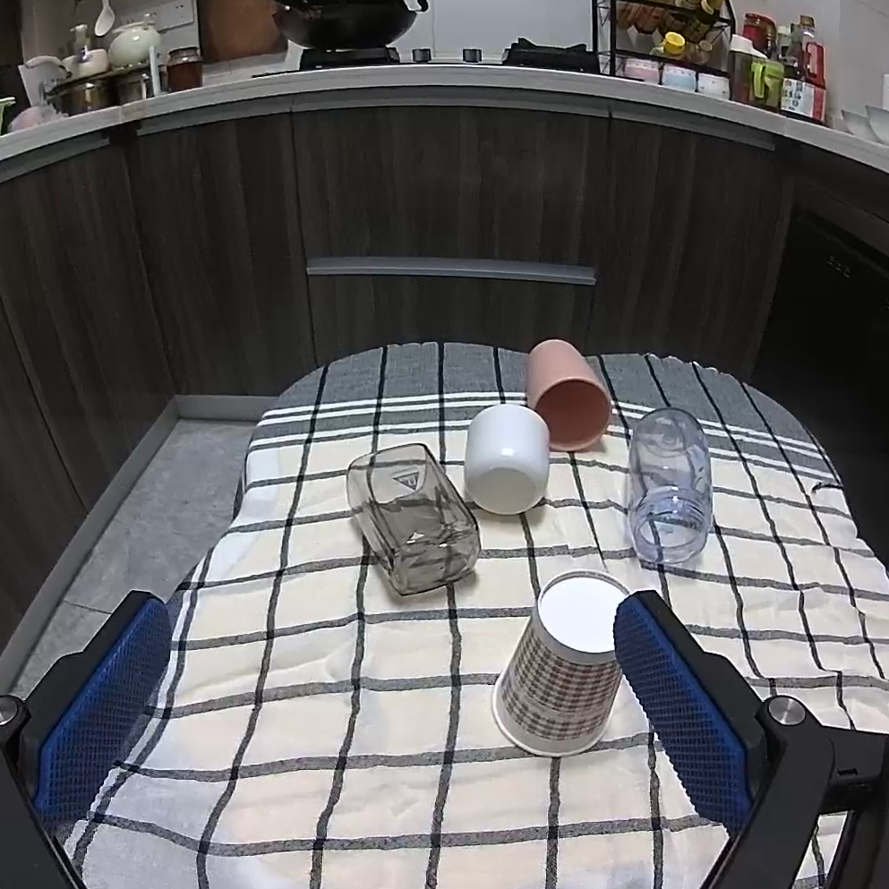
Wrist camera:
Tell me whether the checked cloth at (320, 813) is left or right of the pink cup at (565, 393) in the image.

left

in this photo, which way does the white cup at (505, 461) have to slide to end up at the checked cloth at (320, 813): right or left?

left

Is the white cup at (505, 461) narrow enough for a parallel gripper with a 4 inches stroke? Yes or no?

yes

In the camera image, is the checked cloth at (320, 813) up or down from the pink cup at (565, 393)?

down

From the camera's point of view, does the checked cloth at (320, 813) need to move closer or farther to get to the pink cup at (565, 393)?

farther

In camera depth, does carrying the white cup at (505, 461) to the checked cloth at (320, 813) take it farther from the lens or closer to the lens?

closer

